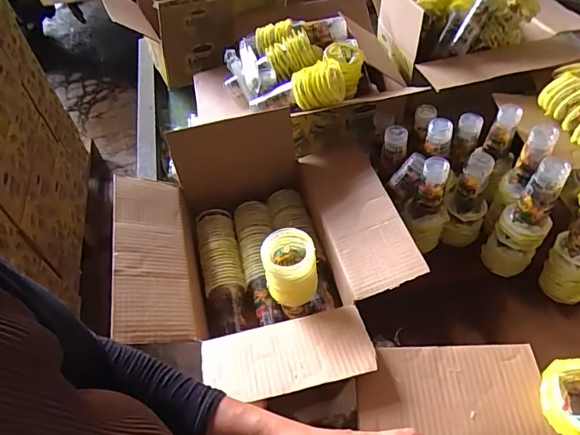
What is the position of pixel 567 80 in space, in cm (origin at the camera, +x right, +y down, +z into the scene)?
(50.9, -25.0, 81.1)

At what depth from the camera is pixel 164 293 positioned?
656mm

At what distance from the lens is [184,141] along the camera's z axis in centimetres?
79.1

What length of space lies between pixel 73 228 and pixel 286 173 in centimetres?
103.8

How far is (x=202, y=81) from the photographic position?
0.996 meters

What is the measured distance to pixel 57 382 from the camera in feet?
0.854

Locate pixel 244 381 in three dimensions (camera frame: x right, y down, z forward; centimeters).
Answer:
(-5.9, 21.3, 56.8)

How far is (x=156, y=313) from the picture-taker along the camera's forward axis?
63.1 centimetres

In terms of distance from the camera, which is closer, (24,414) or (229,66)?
(24,414)

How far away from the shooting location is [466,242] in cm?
84.1

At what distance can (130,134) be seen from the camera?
6.925 ft

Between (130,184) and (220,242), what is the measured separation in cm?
19.0

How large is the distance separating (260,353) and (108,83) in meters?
2.407

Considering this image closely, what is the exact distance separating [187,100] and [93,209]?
0.869m

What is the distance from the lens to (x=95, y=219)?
69.73 inches

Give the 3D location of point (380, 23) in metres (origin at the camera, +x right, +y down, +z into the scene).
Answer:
(0.222, -0.475, 1.075)

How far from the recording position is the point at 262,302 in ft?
2.424

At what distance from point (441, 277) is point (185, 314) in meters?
0.475

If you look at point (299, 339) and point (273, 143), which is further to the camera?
point (273, 143)

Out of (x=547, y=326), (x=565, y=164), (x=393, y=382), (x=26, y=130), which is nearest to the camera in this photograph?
(x=393, y=382)

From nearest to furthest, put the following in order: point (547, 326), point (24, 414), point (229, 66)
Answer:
1. point (24, 414)
2. point (547, 326)
3. point (229, 66)

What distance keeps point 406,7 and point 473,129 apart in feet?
1.172

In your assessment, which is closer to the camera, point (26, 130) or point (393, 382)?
point (393, 382)
